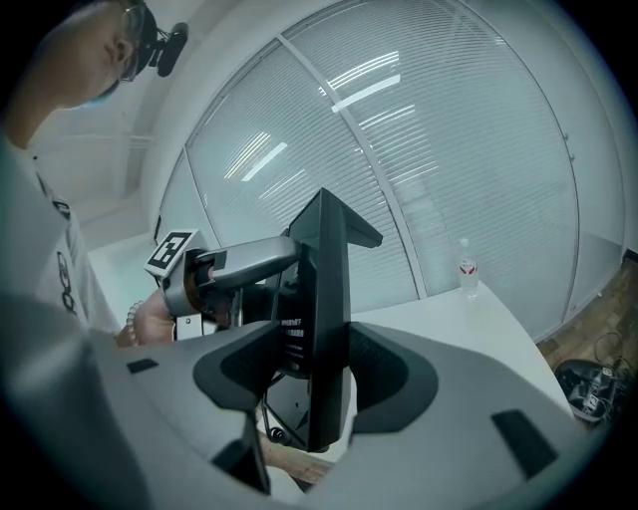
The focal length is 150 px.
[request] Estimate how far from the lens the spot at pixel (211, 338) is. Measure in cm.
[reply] Looks like 6.6cm.
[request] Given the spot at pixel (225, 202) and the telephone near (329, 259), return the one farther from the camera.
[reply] The spot at pixel (225, 202) is the more distant one.
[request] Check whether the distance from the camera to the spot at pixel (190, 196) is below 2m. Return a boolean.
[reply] true
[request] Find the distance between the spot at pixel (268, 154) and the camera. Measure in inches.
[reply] Its depth is about 24.9in.
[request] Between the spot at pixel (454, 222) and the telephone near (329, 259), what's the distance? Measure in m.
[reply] Roughly 0.632m.
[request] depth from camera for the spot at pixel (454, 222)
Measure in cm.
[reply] 46.4cm or so.
